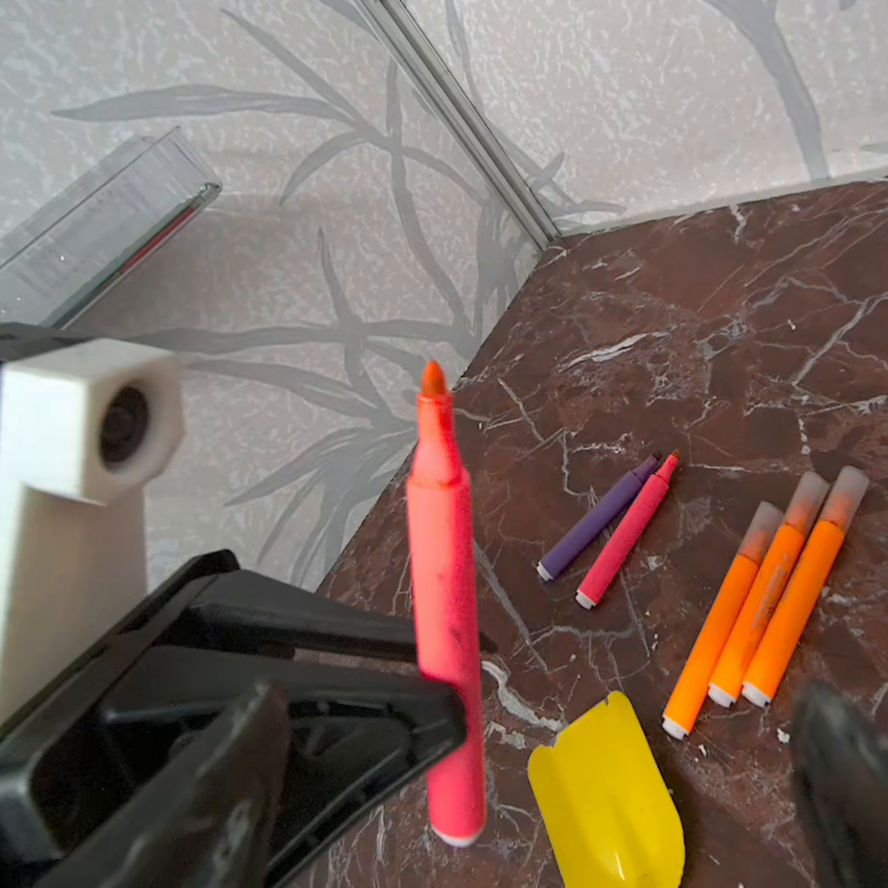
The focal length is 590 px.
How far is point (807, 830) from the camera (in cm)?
8.9
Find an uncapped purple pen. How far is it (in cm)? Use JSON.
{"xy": [599, 520], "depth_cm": 43.6}
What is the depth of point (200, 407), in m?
0.61
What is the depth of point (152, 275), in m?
0.58
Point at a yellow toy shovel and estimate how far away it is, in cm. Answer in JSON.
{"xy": [608, 793], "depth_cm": 30.9}
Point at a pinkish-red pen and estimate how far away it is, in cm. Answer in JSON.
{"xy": [445, 612], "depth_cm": 14.1}
